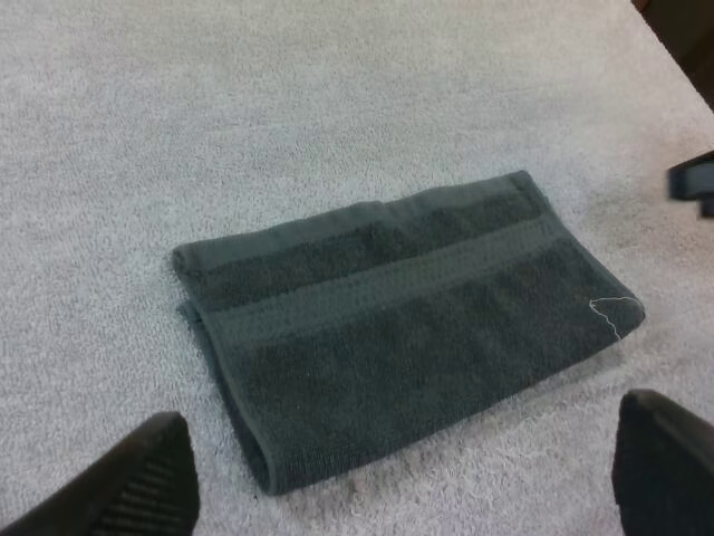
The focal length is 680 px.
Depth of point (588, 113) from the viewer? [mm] 579 millimeters
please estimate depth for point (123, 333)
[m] 0.352 meters
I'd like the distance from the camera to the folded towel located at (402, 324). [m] 0.409 meters
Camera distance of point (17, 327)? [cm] 33.9 centimeters
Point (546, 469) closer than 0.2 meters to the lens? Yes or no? no
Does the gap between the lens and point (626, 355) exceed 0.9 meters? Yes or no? no
